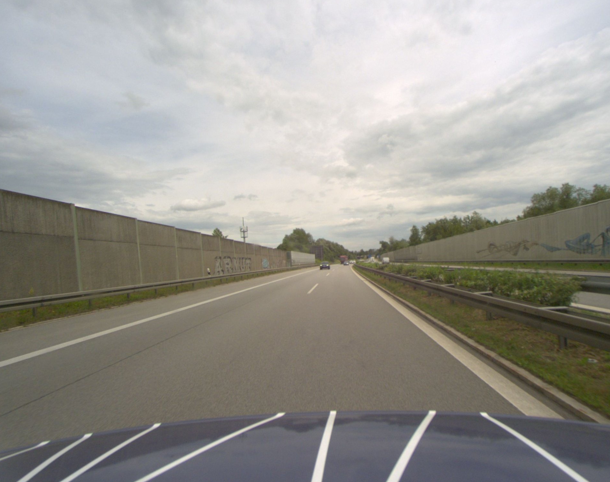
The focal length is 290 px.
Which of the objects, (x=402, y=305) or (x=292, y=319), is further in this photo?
(x=402, y=305)

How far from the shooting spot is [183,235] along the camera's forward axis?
22253 millimetres

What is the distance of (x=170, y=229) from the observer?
20882 mm

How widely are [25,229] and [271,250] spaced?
131 feet

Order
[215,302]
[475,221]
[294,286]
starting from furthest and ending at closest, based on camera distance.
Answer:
[475,221], [294,286], [215,302]

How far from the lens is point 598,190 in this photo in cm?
4144

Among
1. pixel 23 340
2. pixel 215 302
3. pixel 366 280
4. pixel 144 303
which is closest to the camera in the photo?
pixel 23 340

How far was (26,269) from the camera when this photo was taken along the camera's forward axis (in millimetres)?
11253

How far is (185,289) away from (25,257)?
8.05 meters

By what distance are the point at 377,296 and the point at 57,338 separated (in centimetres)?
1043

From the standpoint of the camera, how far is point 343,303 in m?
11.0

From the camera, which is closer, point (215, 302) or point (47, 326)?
point (47, 326)

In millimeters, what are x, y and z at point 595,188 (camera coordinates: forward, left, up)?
(45231, -48850, 8881)

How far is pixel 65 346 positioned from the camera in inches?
263

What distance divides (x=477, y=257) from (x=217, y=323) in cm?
3895

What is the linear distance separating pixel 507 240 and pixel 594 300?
1218 inches

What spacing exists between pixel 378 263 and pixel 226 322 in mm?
24256

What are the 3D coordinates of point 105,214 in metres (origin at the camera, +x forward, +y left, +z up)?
(15.26, 9.43, 1.17)

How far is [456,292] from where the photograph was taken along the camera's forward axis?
7.29 m

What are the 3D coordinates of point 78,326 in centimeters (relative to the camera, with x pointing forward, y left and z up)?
(897, 646, -251)

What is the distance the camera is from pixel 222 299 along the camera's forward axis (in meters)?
14.2

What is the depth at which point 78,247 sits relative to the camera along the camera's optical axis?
13515 mm

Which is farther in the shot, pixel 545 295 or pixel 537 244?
pixel 537 244
